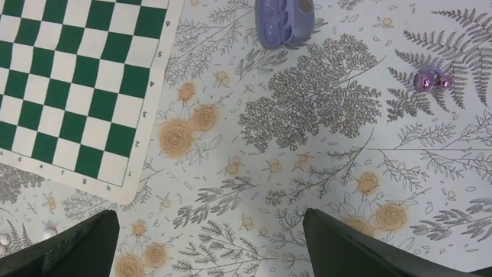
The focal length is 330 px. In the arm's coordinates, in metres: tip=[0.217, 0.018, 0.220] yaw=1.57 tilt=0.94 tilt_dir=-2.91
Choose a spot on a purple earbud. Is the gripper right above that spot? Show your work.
Purple earbud: at (426, 81)
Where the gripper would land: (272, 199)
Offset right in the image: about 0.145 m
Offset up in the image: about 0.112 m
Image right, in the arm's axes = (cos(yaw), sin(yaw)) = (cos(1.57), sin(1.57)) = (0.001, 1.000)
Image up, in the arm's axes = (-sin(yaw), cos(yaw)) = (-1.000, 0.001)
Move = offset right * image right + offset up * image up = 0.145 * (0.001, 1.000) + 0.112 * (-1.000, 0.001) = (-0.112, 0.145) m
New position = tip + move = (0.217, 0.018) + (-0.112, 0.145) = (0.105, 0.163) m
Length of the move = sqrt((-0.112)^2 + 0.145^2) = 0.183 m
Lined up (within 0.02 m)? 0.183 >= 0.02, so no
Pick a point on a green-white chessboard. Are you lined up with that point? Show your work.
Green-white chessboard: at (68, 47)
Where the gripper would land: (272, 199)
Offset right in the image: about -0.264 m
Offset up in the image: about 0.199 m
Image right, in the arm's axes = (cos(yaw), sin(yaw)) = (cos(1.57), sin(1.57)) = (0.001, 1.000)
Image up, in the arm's axes = (-sin(yaw), cos(yaw)) = (-1.000, 0.001)
Move = offset right * image right + offset up * image up = -0.264 * (0.001, 1.000) + 0.199 * (-1.000, 0.001) = (-0.199, -0.264) m
New position = tip + move = (0.217, 0.018) + (-0.199, -0.264) = (0.018, -0.246) m
Length of the move = sqrt((-0.199)^2 + (-0.264)^2) = 0.331 m
Lined up (within 0.02 m)? 0.331 >= 0.02, so no
